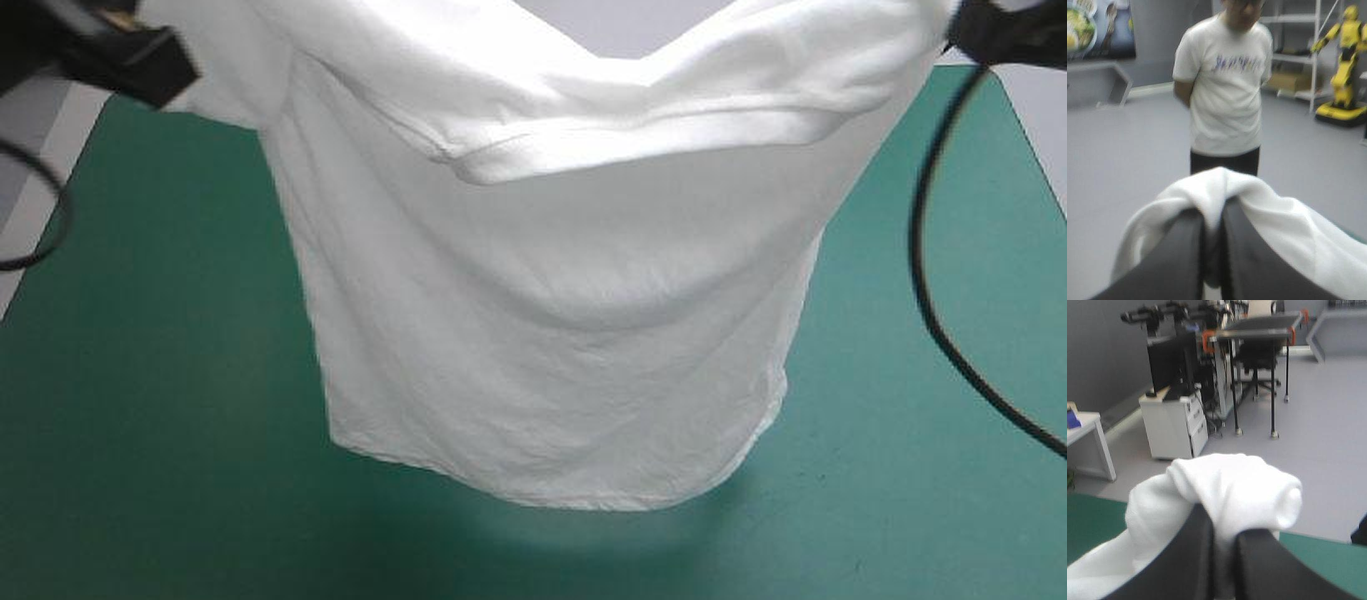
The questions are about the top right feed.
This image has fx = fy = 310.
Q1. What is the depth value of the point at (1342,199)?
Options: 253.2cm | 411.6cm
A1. 253.2cm

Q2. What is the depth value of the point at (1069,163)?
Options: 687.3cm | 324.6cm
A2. 324.6cm

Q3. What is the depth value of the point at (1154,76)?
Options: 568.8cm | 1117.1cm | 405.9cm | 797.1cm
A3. 568.8cm

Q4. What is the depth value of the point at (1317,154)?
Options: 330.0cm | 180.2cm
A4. 330.0cm

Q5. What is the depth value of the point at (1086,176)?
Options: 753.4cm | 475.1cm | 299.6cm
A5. 299.6cm

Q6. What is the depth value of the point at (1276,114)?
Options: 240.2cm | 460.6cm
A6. 460.6cm

